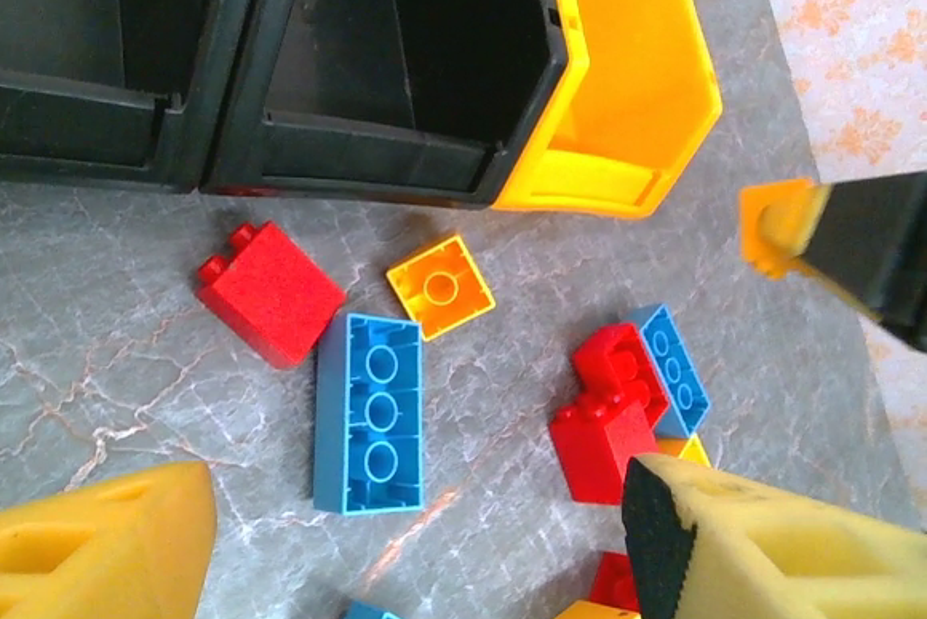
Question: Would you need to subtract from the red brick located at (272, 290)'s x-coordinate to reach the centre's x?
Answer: no

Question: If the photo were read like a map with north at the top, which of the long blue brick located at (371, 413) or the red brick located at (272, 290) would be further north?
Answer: the red brick

